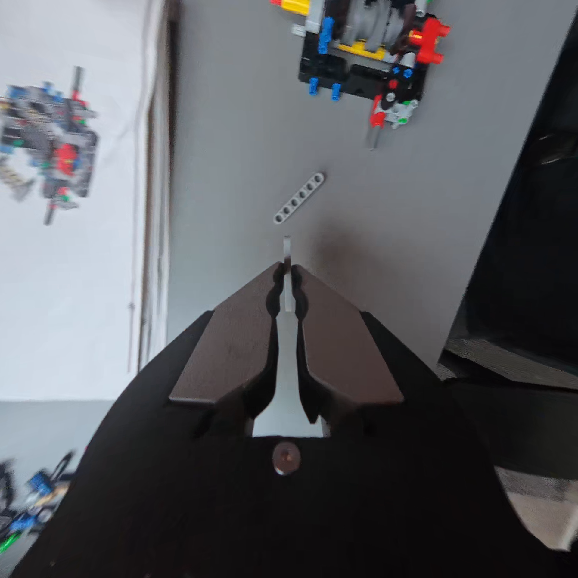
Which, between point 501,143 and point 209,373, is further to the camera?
point 501,143

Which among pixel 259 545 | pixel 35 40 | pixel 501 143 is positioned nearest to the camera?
pixel 259 545

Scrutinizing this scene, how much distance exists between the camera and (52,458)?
17.6 cm

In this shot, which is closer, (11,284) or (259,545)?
(259,545)

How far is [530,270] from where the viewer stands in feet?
0.859

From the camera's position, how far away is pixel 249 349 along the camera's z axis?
7.9 cm

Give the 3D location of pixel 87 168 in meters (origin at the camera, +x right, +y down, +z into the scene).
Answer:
(-0.126, -0.076, 0.152)

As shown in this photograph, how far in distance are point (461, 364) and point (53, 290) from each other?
0.553m

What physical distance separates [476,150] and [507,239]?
0.144m

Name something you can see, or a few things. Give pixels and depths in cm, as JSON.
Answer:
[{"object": "grey beam", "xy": [287, 250], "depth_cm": 14.4}, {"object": "desk", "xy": [237, 156], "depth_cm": 17.0}]

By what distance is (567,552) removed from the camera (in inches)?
8.83

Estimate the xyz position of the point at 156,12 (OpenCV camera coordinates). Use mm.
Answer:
(-75, -157, 138)

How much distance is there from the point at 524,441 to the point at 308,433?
0.227 metres

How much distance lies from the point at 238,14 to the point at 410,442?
0.248m

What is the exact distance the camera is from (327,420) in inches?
2.90

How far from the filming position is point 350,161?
0.181m

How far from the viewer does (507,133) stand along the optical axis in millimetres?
193

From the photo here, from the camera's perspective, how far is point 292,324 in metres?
0.190
